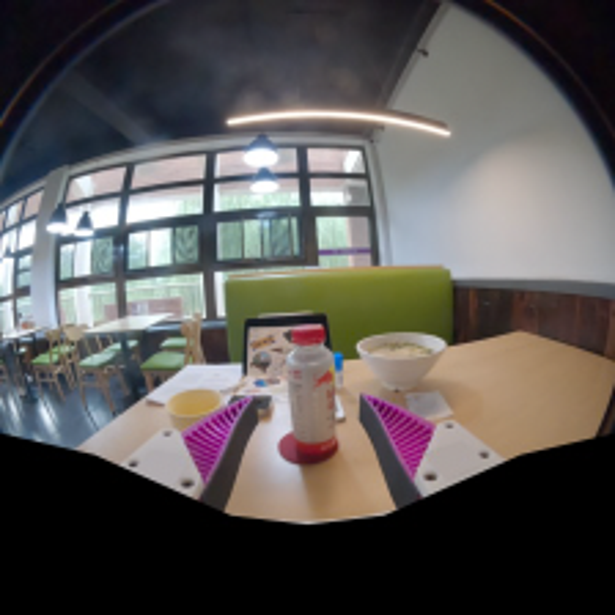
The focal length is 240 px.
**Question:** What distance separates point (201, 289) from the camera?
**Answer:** 287.3 centimeters

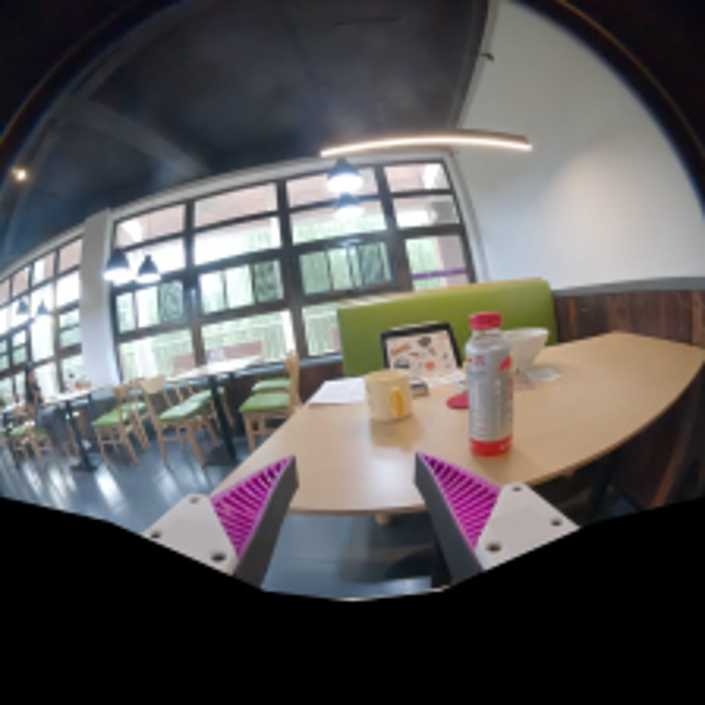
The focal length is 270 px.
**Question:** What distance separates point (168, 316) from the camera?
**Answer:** 298.0 centimeters

